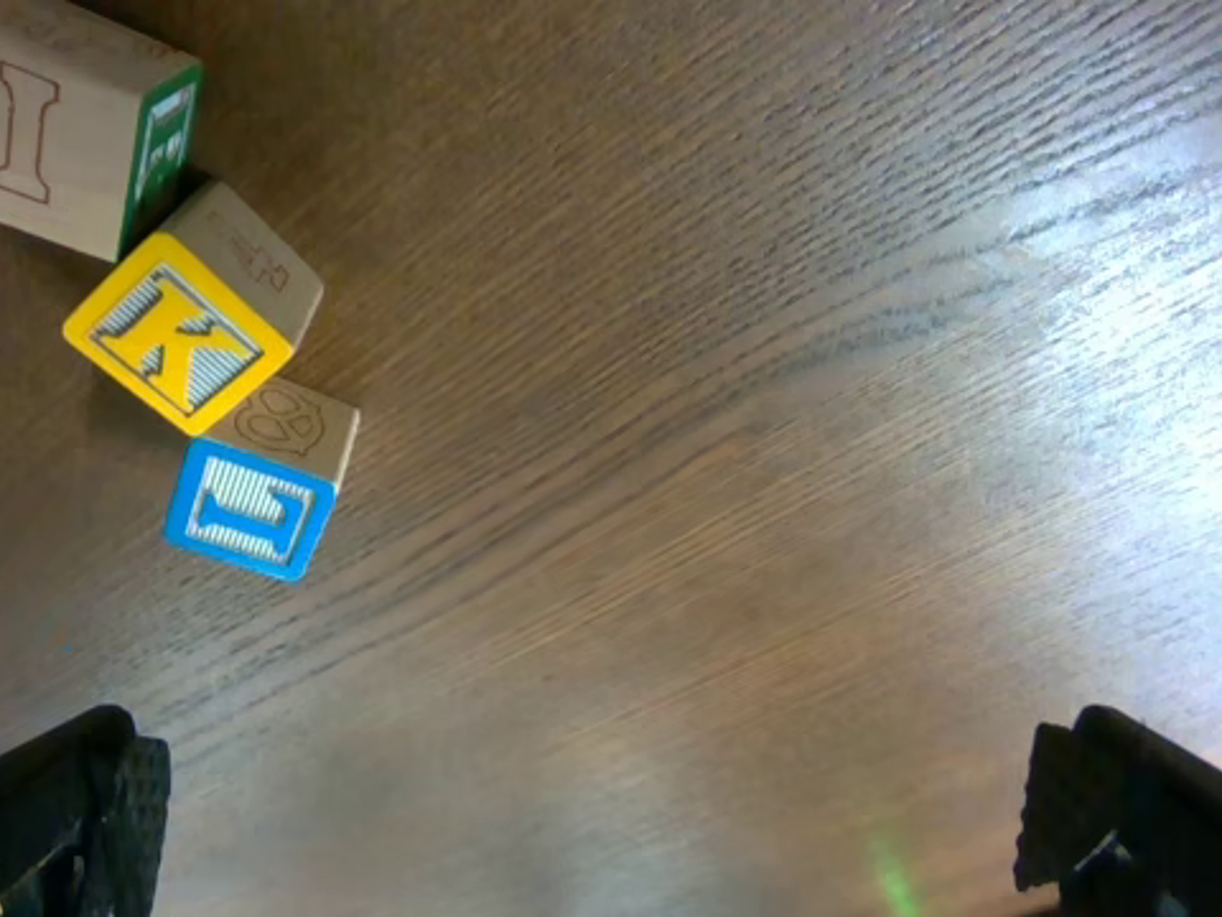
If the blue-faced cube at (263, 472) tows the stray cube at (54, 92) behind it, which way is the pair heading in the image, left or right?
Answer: right
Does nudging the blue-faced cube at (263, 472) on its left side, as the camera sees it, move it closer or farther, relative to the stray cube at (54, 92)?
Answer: farther
